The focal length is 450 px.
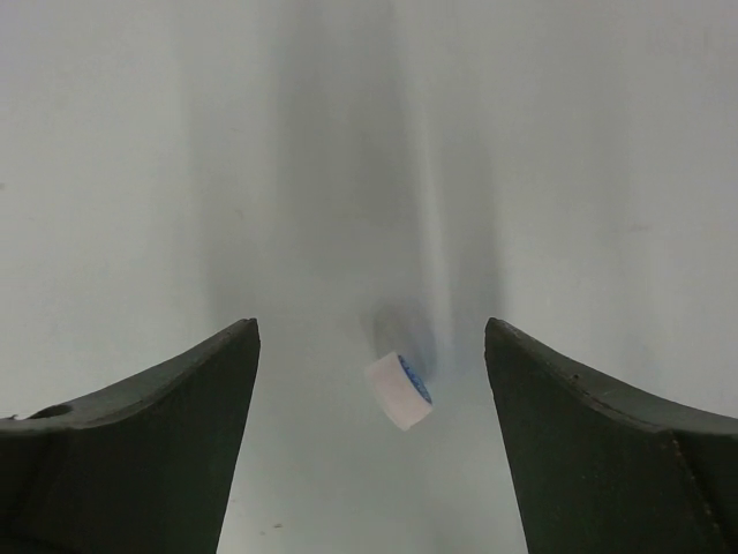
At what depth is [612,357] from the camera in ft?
0.620

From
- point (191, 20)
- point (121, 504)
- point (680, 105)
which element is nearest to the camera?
point (121, 504)

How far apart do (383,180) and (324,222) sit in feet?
0.110

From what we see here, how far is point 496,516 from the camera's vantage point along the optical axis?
0.202 metres

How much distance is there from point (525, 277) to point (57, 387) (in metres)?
0.248

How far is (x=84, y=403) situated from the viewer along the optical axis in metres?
0.082

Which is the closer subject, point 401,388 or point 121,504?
point 121,504

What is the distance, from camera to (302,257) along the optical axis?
0.214m

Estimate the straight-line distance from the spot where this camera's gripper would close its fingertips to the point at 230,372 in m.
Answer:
0.048

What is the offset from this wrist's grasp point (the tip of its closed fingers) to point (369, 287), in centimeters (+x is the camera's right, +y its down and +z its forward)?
(-0.1, -1.3, 5.9)

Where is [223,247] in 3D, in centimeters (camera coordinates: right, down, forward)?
(-7.4, -1.6, 22.1)

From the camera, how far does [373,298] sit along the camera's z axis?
0.208 meters

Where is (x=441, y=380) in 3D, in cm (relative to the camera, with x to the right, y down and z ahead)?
(3.0, 4.5, 20.3)

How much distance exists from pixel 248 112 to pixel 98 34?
0.096 m

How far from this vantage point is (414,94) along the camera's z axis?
0.202 metres

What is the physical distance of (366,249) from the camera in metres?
0.208

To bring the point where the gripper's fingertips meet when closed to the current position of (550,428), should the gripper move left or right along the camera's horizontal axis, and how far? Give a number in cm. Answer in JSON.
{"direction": "right", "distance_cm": 3.9}

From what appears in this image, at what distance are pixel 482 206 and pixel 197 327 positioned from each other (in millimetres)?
149

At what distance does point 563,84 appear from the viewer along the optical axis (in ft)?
0.625

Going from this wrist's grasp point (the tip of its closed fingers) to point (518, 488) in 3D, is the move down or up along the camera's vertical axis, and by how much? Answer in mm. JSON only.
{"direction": "down", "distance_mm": 38}

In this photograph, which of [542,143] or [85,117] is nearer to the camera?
[542,143]

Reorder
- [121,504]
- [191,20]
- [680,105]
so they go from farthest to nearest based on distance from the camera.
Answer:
1. [191,20]
2. [680,105]
3. [121,504]

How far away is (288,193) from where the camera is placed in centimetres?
21.5

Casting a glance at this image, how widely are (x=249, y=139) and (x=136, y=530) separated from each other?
18.1 centimetres

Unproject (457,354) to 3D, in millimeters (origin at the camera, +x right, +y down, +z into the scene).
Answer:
(37, 34, 202)

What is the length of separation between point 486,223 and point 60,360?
0.762 ft

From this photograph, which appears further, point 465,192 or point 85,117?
point 85,117
